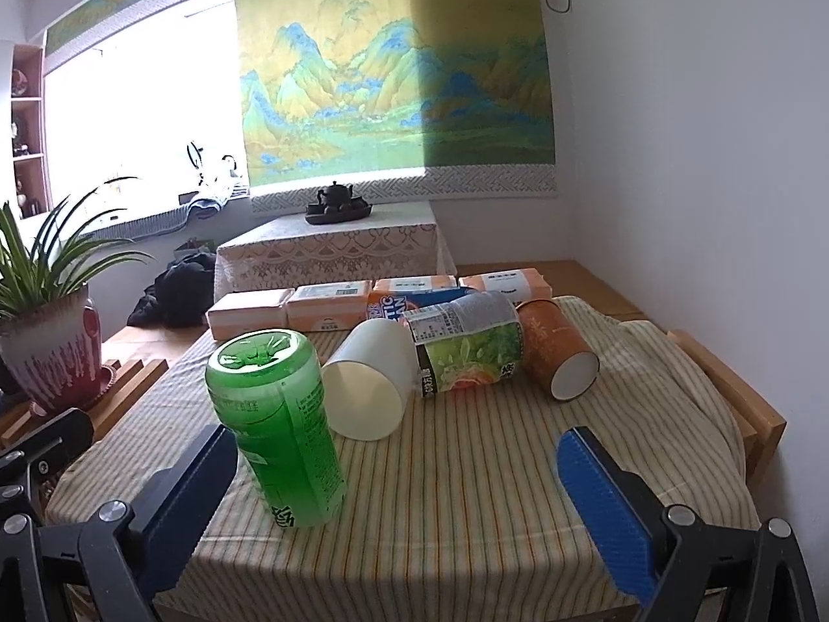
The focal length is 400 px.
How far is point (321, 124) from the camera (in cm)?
167.1
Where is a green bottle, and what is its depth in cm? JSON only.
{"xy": [265, 377], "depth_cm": 19.0}
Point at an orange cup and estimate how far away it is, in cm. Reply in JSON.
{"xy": [561, 362], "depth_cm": 31.2}
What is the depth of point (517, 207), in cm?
177.8
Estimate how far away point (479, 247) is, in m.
1.861
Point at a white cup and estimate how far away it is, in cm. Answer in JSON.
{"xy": [369, 377], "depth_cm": 29.0}
